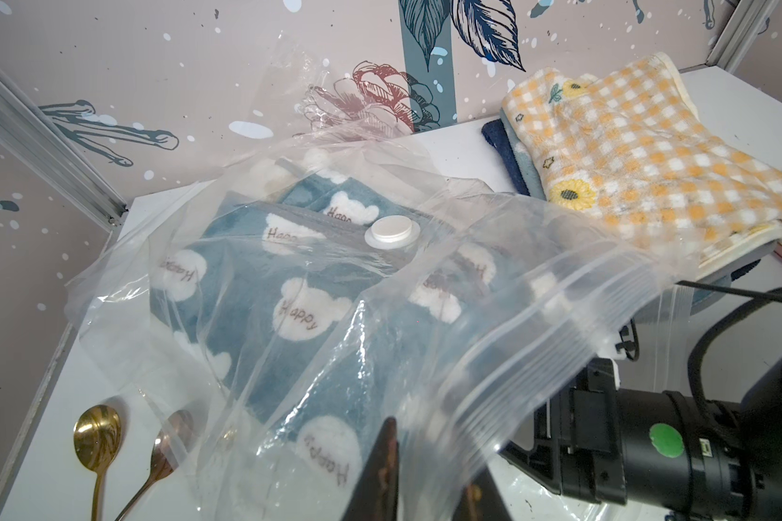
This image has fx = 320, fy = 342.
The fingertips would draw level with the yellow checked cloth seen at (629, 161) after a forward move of 292 mm.
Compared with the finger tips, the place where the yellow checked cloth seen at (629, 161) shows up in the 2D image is higher.
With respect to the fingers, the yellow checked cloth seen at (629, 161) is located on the right.
